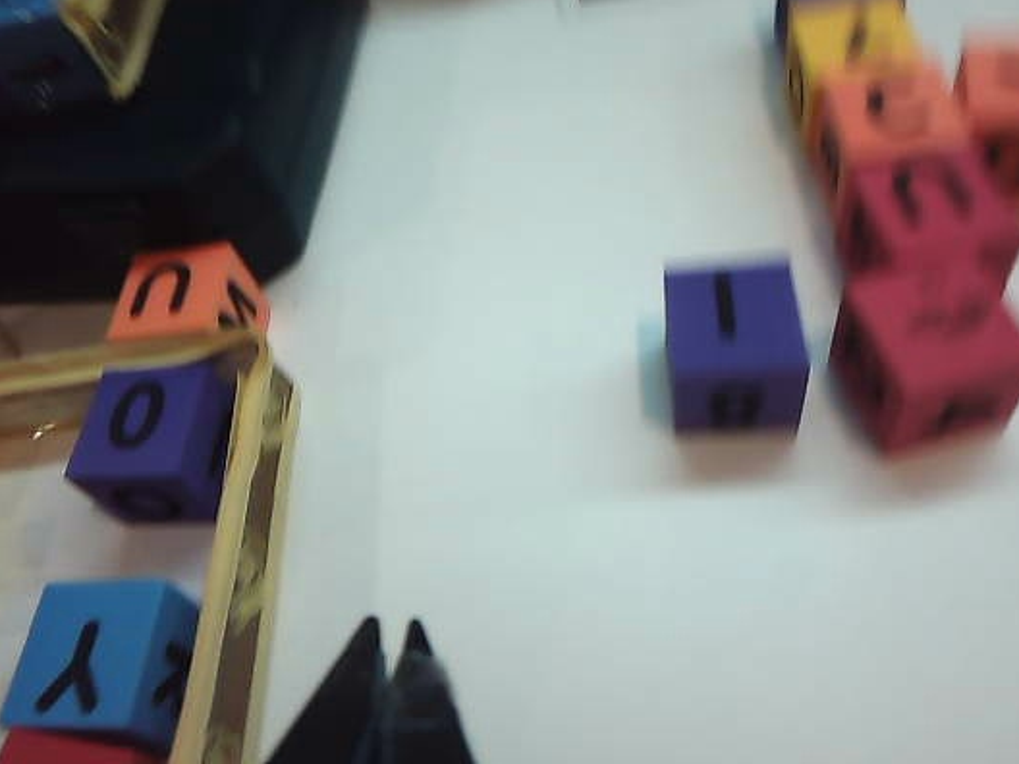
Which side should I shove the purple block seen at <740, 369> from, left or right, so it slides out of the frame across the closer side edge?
left
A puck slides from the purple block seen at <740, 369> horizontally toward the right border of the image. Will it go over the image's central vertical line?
no
